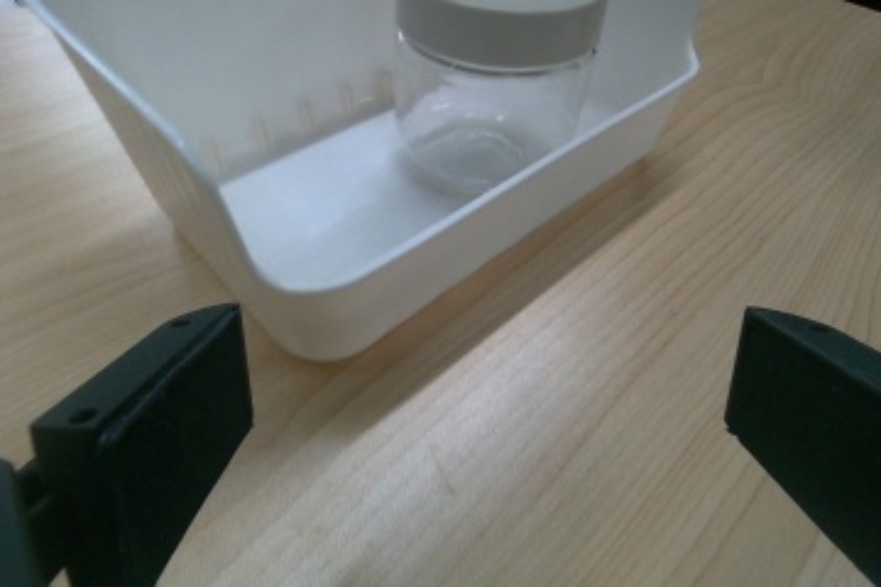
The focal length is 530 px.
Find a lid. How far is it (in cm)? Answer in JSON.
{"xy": [488, 33], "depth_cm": 17.2}
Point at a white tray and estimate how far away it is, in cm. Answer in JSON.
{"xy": [238, 86], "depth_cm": 23.3}
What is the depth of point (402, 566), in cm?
14.8
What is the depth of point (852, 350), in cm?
7.4
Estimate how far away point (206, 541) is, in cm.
14.9
